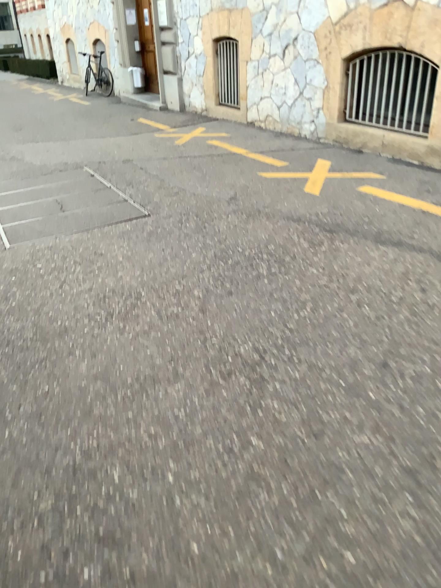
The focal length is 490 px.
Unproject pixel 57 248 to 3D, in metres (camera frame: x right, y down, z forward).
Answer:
(-1.21, -0.30, 3.63)

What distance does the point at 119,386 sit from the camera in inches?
83.3

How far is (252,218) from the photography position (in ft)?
12.5

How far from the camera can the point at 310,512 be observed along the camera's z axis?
1492mm

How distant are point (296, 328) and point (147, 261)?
4.15ft

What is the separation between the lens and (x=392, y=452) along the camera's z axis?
168 centimetres

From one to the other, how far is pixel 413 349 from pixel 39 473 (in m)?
1.61

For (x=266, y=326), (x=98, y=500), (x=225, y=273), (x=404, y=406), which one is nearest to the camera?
(x=98, y=500)

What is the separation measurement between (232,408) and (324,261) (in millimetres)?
1385

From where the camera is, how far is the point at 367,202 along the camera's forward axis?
3939mm

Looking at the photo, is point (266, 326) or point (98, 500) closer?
point (98, 500)

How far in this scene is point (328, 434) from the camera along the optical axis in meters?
1.77

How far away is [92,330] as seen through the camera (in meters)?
2.53

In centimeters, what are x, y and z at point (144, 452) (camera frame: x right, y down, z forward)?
(-27, 60, 177)

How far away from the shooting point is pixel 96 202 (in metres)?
4.55

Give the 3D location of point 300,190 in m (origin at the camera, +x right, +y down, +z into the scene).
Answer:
(0.73, -0.87, 4.34)

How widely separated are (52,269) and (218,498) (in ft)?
7.25

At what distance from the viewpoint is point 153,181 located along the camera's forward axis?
4984 mm

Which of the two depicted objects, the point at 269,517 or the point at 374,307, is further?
the point at 374,307

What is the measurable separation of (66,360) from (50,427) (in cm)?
44

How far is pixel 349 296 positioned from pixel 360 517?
1.34 meters

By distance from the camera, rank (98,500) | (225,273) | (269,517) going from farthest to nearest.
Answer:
(225,273) > (98,500) > (269,517)

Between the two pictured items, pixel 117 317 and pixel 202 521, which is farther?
pixel 117 317
